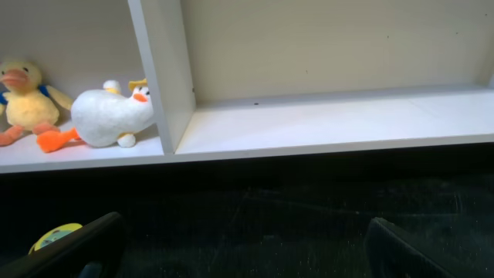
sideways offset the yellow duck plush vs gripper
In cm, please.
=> 34.1 left
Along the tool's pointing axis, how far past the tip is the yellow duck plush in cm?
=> 28.6
